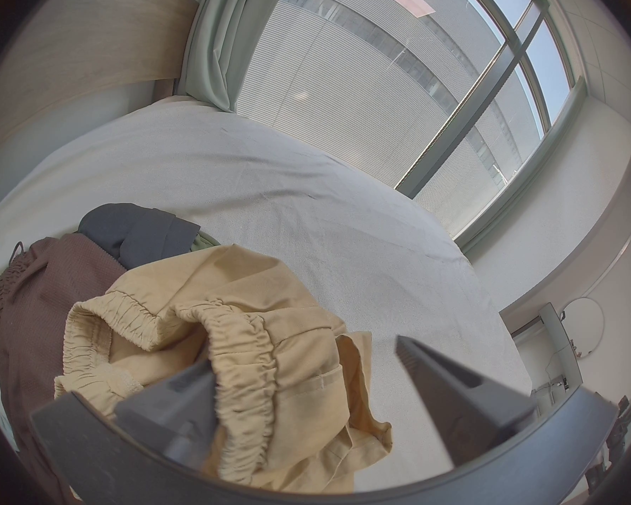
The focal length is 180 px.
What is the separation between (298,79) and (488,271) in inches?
89.08

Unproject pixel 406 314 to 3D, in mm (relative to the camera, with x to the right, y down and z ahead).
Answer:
(188, 130, 347)

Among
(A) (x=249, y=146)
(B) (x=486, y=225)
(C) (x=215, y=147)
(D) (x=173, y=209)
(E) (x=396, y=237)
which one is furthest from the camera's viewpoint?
(B) (x=486, y=225)

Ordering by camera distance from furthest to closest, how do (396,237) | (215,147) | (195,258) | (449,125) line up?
1. (449,125)
2. (396,237)
3. (215,147)
4. (195,258)

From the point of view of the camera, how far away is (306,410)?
0.243 ft

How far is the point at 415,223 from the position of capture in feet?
2.747

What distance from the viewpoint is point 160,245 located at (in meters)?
0.158

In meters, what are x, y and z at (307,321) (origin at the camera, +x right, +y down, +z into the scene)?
(-0.005, 0.040, 0.104)

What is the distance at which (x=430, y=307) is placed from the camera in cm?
41.0

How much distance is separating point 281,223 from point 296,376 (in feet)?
0.974

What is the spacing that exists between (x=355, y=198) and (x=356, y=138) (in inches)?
26.70

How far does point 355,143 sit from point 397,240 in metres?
0.827

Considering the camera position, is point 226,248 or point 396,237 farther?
point 396,237

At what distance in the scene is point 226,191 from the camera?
32.1 cm

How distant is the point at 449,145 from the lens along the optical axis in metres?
0.954

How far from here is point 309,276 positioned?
11.55 inches

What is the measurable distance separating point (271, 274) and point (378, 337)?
220mm

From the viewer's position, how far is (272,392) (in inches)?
2.63

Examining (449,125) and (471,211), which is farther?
(471,211)

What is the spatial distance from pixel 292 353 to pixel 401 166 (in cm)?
147.2

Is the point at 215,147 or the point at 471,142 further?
the point at 471,142

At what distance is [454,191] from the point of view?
1.293 metres

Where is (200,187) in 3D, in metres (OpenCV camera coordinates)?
(-0.211, -0.118, 0.294)
